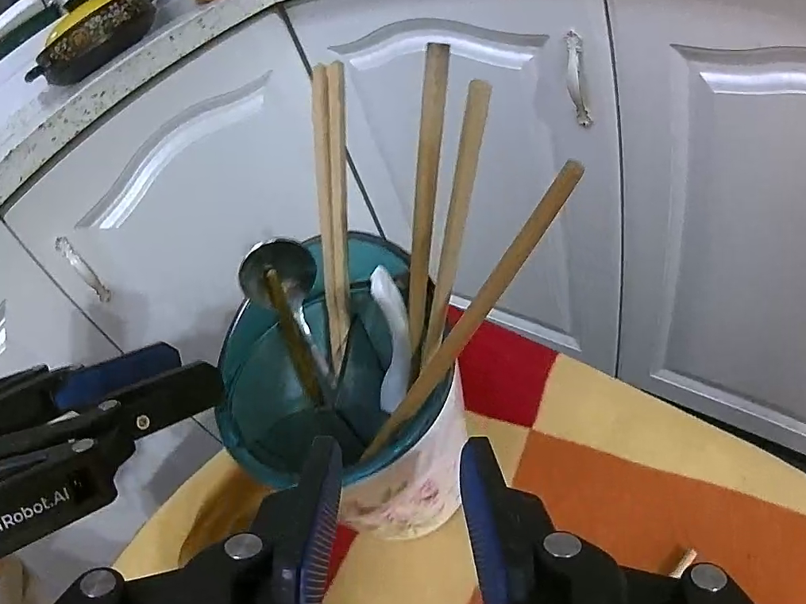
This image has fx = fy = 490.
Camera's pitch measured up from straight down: 48 degrees
